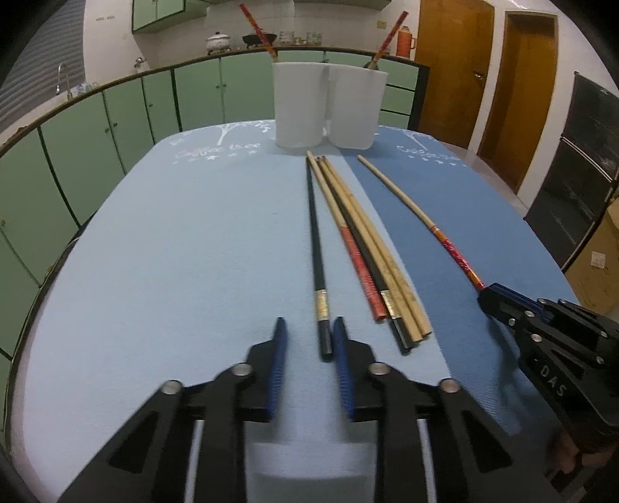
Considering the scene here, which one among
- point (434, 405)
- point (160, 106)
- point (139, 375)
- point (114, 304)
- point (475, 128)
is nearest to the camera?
point (434, 405)

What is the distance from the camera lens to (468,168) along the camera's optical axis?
1.040 feet

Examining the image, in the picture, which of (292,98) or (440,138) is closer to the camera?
(292,98)

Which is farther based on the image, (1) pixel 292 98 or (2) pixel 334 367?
(1) pixel 292 98

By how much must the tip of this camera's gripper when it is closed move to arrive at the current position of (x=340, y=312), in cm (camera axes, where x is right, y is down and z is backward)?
(1.9, -0.6, -0.6)

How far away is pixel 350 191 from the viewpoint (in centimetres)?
21.8

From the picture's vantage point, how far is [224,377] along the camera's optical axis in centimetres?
7.3

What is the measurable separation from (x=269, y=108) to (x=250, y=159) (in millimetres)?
1794

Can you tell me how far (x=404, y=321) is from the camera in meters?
0.128

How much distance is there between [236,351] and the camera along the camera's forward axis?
0.117 m

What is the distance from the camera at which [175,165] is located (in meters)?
0.268

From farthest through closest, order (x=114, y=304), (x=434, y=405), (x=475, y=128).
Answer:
1. (x=475, y=128)
2. (x=114, y=304)
3. (x=434, y=405)

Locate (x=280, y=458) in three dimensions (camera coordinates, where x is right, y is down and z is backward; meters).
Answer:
(-0.013, 0.090, -0.081)

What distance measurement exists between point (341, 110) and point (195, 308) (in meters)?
0.289

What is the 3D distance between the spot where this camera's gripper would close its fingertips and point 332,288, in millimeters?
30

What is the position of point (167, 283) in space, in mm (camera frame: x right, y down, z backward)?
(-98, 14, -144)

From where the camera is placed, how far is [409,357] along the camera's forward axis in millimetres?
118

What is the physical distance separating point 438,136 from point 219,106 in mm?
2268

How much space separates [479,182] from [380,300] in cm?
30.5

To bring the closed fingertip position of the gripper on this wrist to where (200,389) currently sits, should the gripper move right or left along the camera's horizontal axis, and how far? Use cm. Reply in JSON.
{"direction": "left", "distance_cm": 3.9}

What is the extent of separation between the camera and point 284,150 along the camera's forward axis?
29.0 centimetres

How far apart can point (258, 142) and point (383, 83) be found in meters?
0.196

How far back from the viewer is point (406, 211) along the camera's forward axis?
210mm

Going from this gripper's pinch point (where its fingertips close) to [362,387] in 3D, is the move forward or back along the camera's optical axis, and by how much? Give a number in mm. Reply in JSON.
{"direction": "back", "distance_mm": 57}

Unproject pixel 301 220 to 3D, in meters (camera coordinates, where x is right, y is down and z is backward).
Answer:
(-0.006, -0.034, -0.191)

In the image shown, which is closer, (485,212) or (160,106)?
(485,212)

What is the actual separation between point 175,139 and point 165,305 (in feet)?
1.203
